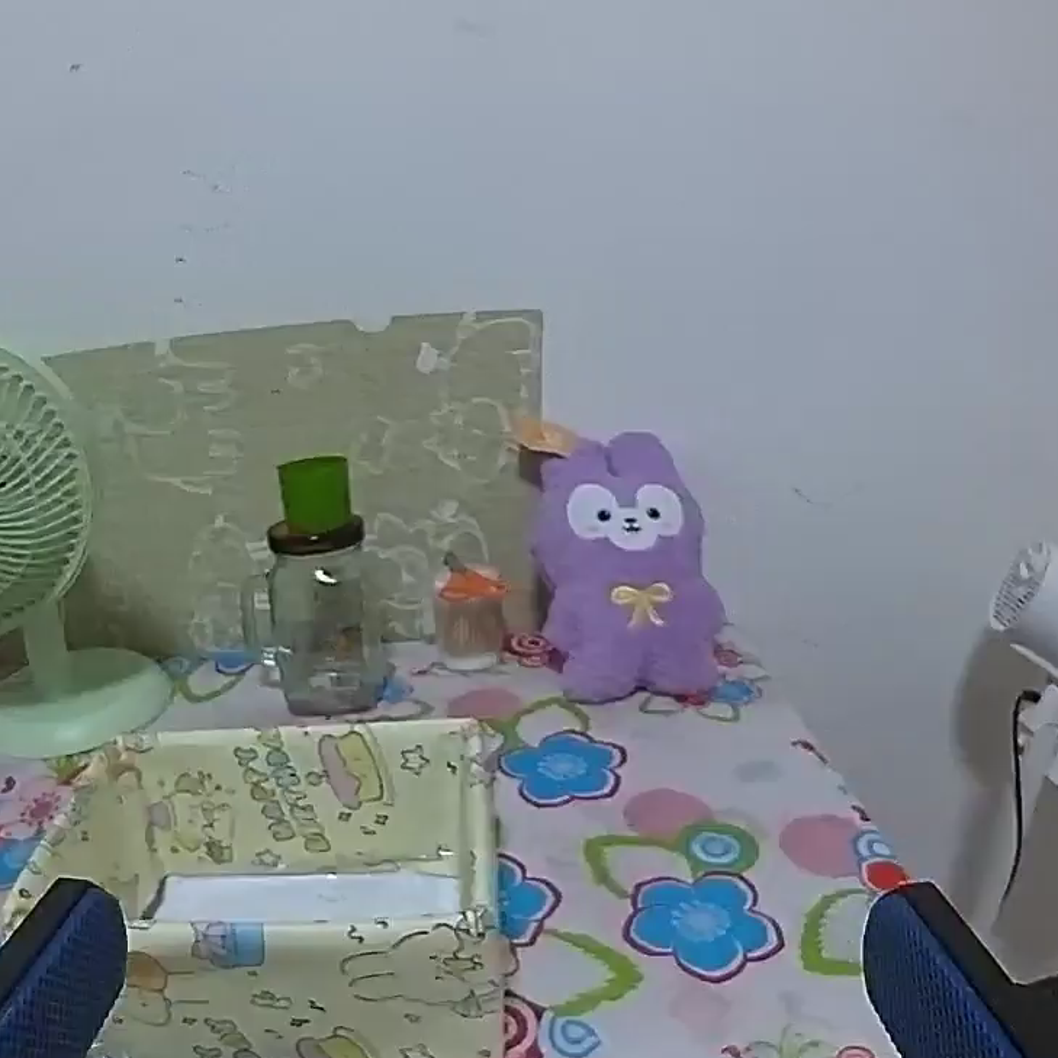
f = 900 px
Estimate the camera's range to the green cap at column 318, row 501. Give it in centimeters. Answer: 61.5
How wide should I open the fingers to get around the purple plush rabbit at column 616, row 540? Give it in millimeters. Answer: 118
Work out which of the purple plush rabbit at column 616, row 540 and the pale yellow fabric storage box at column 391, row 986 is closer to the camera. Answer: pale yellow fabric storage box
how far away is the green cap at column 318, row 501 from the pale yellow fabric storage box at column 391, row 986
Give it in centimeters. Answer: 38.7
